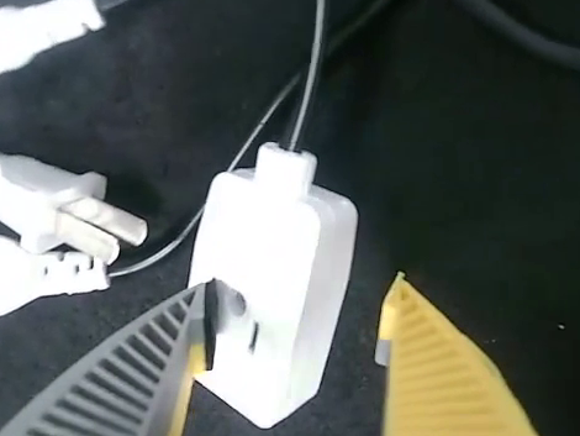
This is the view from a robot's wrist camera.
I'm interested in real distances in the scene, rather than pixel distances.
Determine the distance from the spot at column 257, row 36 to the spot at column 274, row 47.
Approx. 4 millimeters.
Quick check: how far is the spot at column 402, row 53 from the spot at column 431, row 194?
Approx. 31 millimeters.
Estimate the camera's range to the spot at column 274, row 47.
Approx. 116 millimeters.
